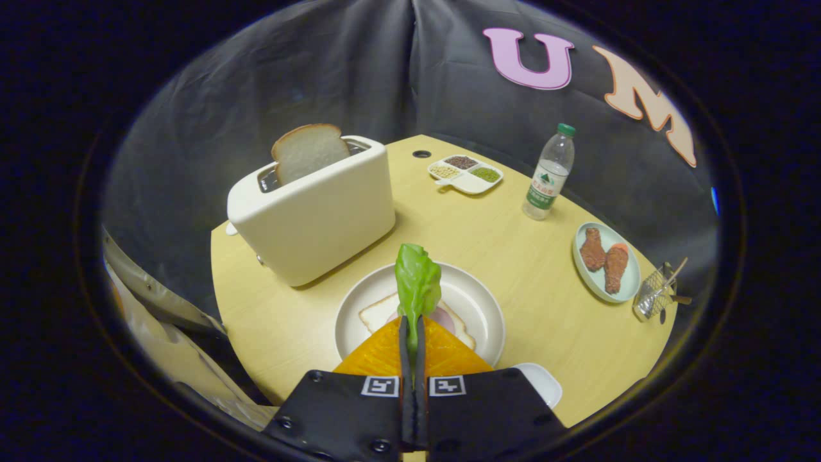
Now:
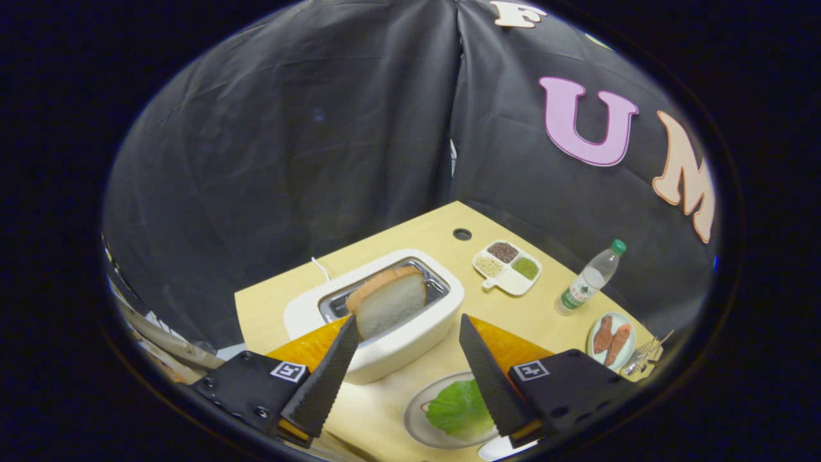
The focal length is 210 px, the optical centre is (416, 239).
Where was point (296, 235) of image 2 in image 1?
hidden
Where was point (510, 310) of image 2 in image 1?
[469, 209]
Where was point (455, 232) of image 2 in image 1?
[415, 153]
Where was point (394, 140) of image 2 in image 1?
[356, 90]
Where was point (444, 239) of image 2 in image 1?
[403, 158]
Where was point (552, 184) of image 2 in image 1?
[508, 108]
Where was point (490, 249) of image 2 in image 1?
[447, 160]
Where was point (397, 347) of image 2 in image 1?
[309, 185]
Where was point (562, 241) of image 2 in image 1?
[529, 162]
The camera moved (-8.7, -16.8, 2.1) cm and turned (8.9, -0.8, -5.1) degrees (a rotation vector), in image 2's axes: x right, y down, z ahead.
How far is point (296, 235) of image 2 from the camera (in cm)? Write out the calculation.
Match in image 1: hidden, so can't triangulate
Estimated depth ≈ 66.2 cm
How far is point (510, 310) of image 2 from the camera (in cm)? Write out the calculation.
Match in image 1: (469, 209)
Lens distortion: too large to triangulate
Estimated depth ≈ 39.7 cm
